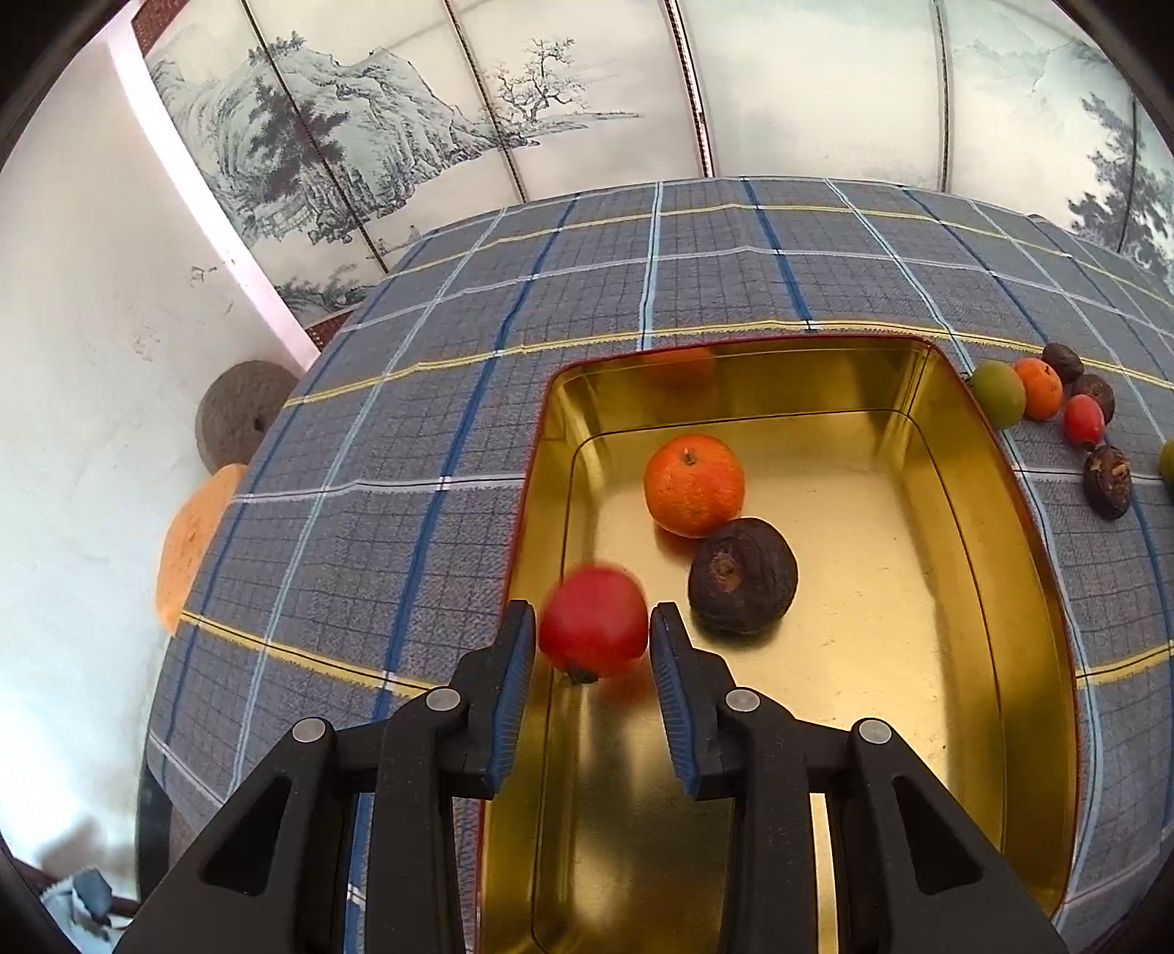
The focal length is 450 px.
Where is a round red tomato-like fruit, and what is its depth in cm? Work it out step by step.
Pixel: (593, 624)
Endpoints: (554, 665), (637, 582)
Size in the image = sqrt((637 - 554)^2 + (665 - 582)^2) = 117 px
Real size: about 3.0 cm
Depth = focal length * real size / size in the image = 450 * 3.0 / 117 = 11.5 cm
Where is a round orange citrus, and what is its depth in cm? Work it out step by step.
Pixel: (695, 481)
Endpoints: (649, 511), (737, 458)
Size in the image = sqrt((737 - 649)^2 + (511 - 458)^2) = 103 px
Real size: about 3.9 cm
Depth = focal length * real size / size in the image = 450 * 3.9 / 103 = 17.0 cm
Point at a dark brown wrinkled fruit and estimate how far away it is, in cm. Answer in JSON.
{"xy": [743, 574], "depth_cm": 14.0}
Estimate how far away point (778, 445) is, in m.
0.194
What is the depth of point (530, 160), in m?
0.815
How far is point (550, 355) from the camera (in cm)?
27.8
